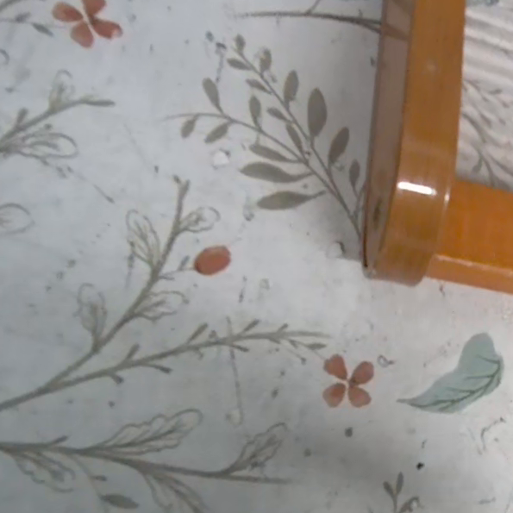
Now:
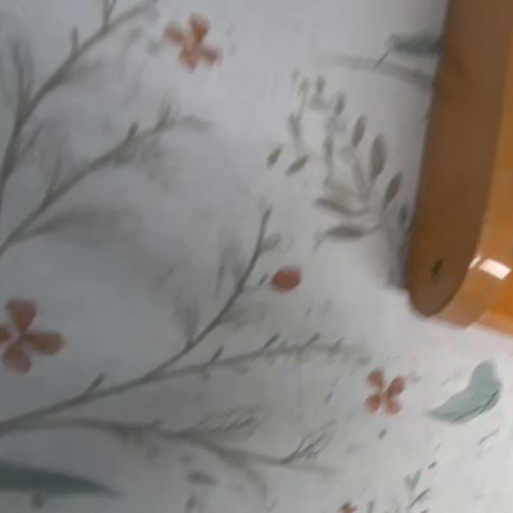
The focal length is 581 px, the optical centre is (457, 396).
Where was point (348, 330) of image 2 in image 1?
[295, 312]
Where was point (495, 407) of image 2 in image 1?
[497, 388]
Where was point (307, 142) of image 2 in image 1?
[228, 106]
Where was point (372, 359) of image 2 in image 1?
[328, 344]
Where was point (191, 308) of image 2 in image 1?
[97, 303]
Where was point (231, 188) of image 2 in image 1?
[138, 166]
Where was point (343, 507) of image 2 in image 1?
out of view
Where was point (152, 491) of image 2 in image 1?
out of view
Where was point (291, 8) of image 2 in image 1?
out of view
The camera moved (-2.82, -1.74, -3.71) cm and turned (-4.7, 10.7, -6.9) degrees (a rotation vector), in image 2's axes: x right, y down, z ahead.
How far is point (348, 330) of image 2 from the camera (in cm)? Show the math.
Match in image 1: (295, 312)
Lens distortion: small
Corrected for the turn = (295, 312) rotated by (4.7, -10.7, 6.9) degrees = (182, 227)
Shift in x = 182 - 348 = -166 px
Pixels from centre = 182 - 457 = -275 px
Depth = (focal length * move right - pixels from centre * move ahead) / shift = (581 * (-2.82) - (-275) * (-3.71)) / (-166) = (-1638.42 - 1020.25) / (-166) = -2658.67 / (-166) = 16.0 cm
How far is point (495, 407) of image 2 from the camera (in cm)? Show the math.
Match in image 1: (497, 388)
Lens distortion: small
Corrected for the turn = (497, 388) rotated by (4.7, -10.7, 6.9) degrees = (392, 338)
Shift in x = 392 - 495 = -103 px
Pixels from centre = 392 - 457 = -65 px
Depth = (focal length * move right - pixels from centre * move ahead) / shift = (581 * (-2.82) - (-65) * (-3.71)) / (-103) = (-1638.42 - 241.15) / (-103) = -1879.57 / (-103) = 18.2 cm
